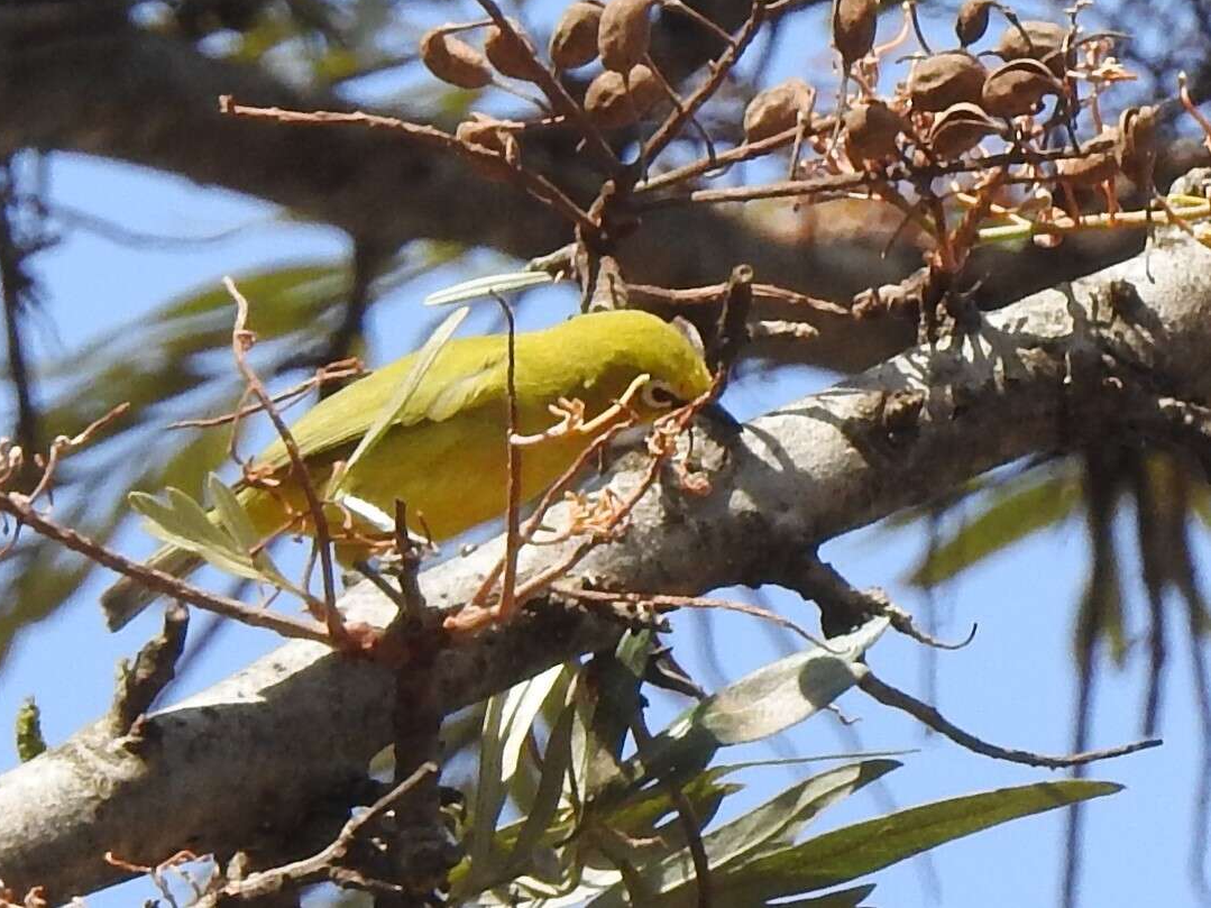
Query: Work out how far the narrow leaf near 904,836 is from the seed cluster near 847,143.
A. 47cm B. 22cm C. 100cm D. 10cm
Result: D. 10cm
